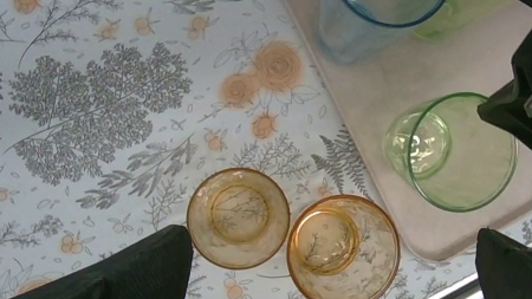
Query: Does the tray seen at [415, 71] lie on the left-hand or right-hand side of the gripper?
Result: Right.
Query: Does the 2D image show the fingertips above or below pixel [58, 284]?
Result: Above.
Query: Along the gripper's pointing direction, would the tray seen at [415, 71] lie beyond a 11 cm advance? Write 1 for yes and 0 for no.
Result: 1
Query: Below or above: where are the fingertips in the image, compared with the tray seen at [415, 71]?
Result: Below.
